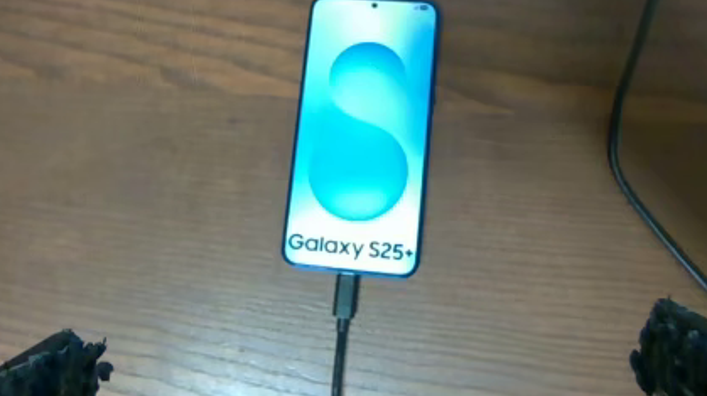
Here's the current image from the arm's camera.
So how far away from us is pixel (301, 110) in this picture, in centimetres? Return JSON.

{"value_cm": 30.9}

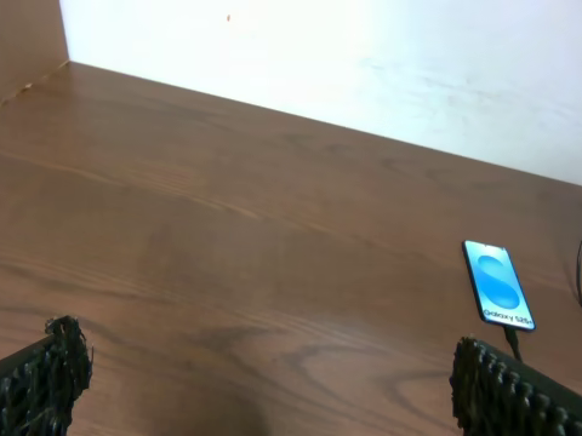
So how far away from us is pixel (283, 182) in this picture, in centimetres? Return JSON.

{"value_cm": 68.2}

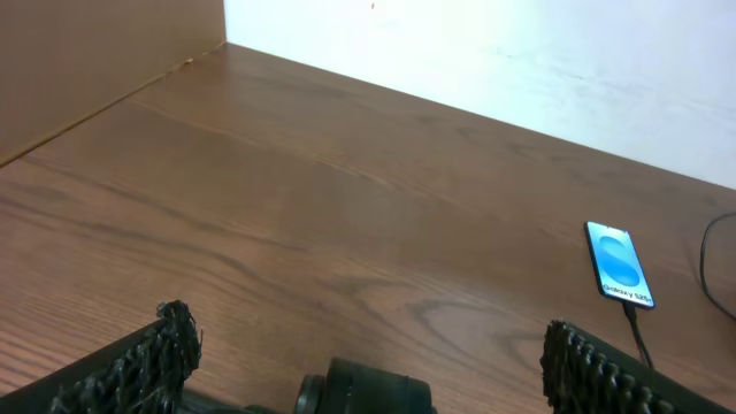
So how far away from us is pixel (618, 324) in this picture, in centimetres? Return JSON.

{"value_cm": 49.3}

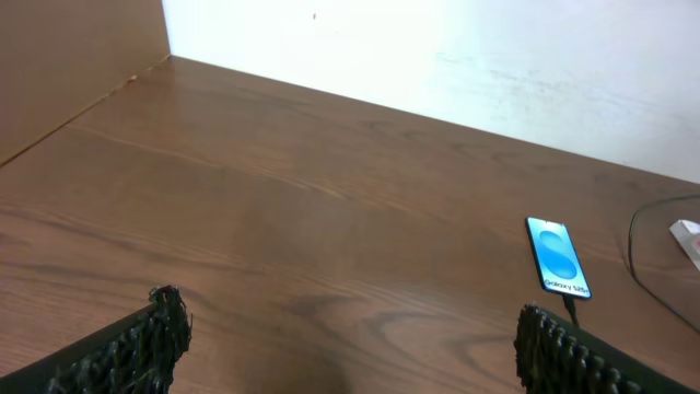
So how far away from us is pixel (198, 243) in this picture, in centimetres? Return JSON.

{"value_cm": 49.3}

